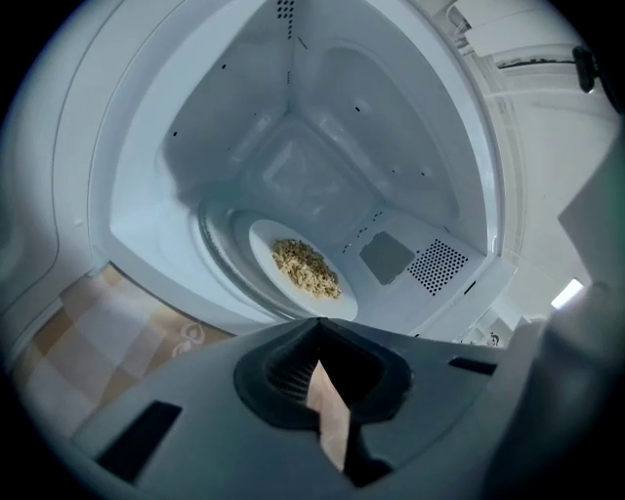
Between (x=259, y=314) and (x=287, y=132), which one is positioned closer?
(x=259, y=314)

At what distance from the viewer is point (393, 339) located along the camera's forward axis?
66 mm

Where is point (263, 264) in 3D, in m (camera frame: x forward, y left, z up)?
(0.129, 0.048, -0.014)

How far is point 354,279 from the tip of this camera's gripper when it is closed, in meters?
0.172

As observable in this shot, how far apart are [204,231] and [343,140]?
10.10 inches

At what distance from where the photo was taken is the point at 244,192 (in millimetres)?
237

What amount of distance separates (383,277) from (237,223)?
221 millimetres

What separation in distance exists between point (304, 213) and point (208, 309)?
27.9 cm

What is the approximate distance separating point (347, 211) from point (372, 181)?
0.089 m

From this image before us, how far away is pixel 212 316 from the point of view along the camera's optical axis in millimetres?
76

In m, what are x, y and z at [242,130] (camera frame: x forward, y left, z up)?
(0.166, 0.106, 0.172)

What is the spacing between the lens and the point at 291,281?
142 mm

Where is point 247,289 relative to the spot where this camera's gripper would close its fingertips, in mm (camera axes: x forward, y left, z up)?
(-17, 54, 25)

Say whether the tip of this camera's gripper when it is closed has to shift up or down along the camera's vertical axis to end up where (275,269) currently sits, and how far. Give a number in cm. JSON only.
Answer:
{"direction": "up", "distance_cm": 3.3}

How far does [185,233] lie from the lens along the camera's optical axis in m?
0.083

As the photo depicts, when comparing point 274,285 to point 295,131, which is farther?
point 295,131

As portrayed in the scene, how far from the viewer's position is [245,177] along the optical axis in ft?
0.836

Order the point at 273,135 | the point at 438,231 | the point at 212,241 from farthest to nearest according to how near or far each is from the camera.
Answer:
1. the point at 273,135
2. the point at 438,231
3. the point at 212,241

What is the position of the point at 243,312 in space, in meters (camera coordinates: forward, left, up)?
(0.082, 0.045, -0.040)

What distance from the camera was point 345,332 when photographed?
81 mm

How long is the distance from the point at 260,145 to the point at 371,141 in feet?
0.632

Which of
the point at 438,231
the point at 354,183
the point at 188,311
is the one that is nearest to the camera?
the point at 188,311

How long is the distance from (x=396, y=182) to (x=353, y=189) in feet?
0.362

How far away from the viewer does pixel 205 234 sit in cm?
9.8

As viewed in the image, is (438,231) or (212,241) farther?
(438,231)

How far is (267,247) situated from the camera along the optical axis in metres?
0.156

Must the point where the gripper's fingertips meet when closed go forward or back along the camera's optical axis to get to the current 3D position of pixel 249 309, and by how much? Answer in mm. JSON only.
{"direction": "back", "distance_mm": 25}
